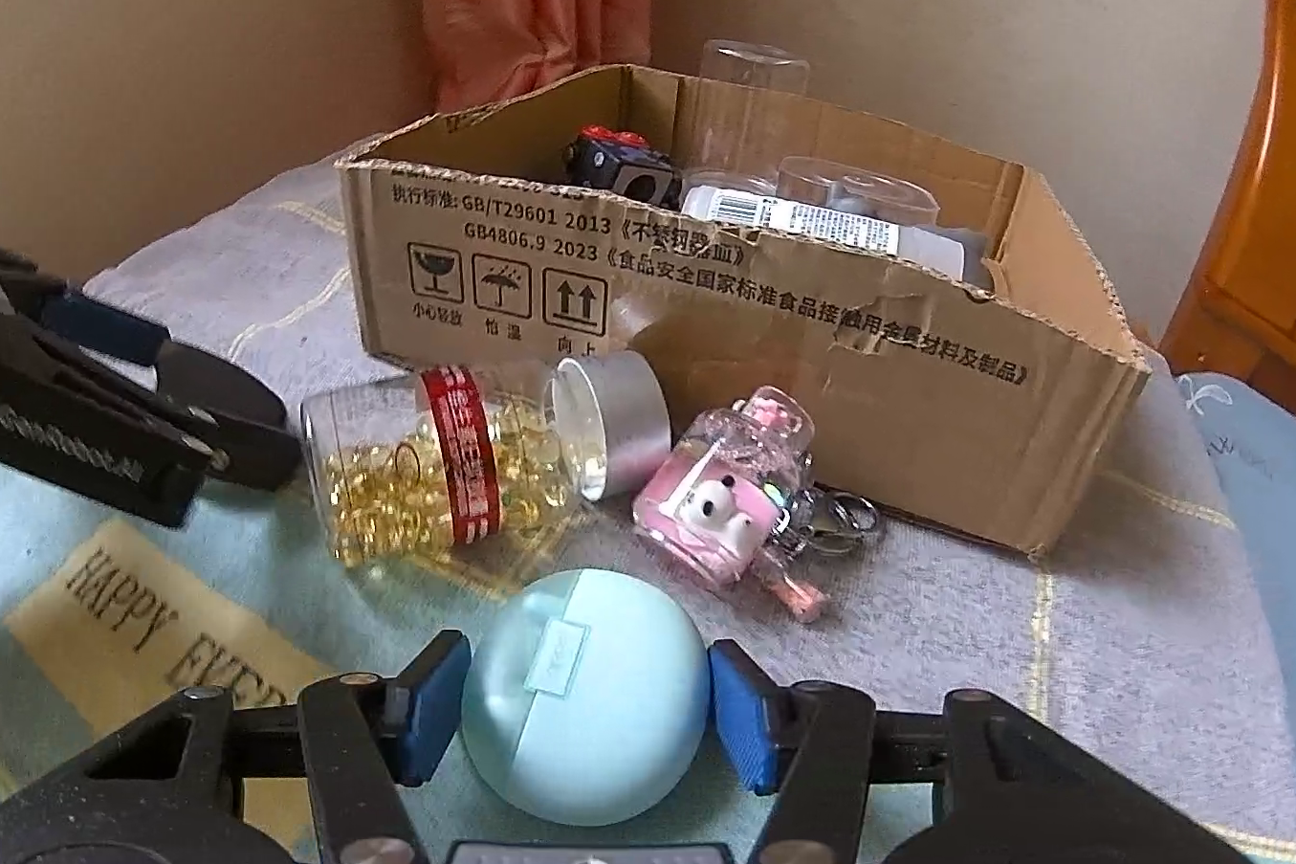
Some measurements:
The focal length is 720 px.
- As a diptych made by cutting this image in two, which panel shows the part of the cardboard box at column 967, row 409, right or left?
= right
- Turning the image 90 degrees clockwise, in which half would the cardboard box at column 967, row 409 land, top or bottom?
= bottom
